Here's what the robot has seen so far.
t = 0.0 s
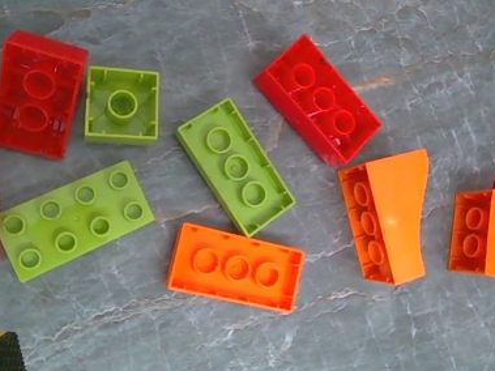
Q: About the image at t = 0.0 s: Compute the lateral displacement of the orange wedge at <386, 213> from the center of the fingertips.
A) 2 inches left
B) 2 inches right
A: B
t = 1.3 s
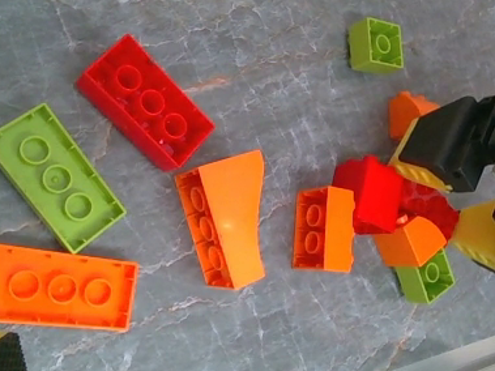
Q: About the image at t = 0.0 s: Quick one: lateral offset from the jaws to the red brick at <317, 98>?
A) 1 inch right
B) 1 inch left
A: A
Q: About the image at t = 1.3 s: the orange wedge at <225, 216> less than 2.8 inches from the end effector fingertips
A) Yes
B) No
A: B
